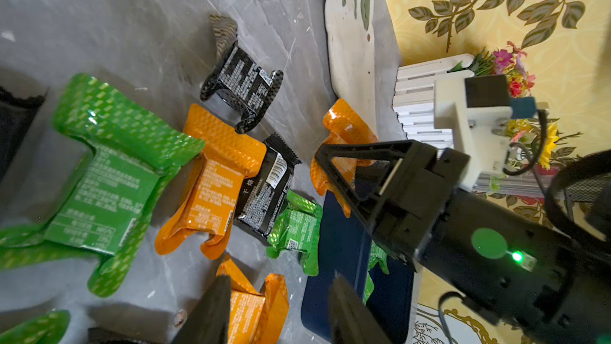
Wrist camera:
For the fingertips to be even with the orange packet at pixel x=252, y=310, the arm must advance 5.3 cm.
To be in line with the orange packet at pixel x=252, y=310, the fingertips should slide 1.7 cm to the left.
